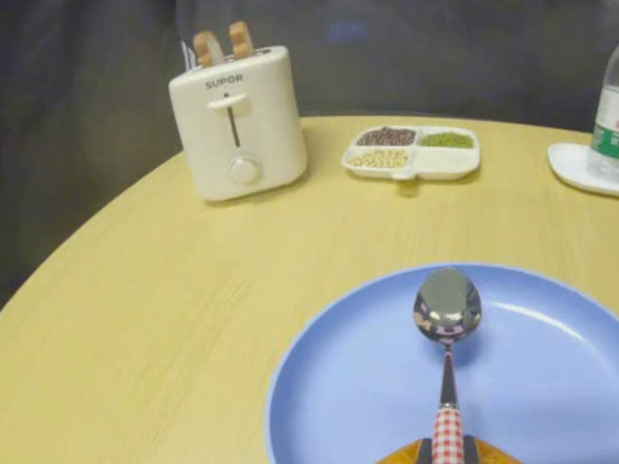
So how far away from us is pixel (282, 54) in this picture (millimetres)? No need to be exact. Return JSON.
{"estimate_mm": 362}
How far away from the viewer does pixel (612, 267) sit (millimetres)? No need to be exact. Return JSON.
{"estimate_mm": 241}
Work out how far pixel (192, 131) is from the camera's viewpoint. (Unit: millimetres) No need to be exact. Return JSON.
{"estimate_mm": 384}
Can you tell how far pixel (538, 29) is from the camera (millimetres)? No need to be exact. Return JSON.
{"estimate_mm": 525}
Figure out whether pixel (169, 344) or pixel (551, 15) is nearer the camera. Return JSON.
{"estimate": "pixel (169, 344)"}
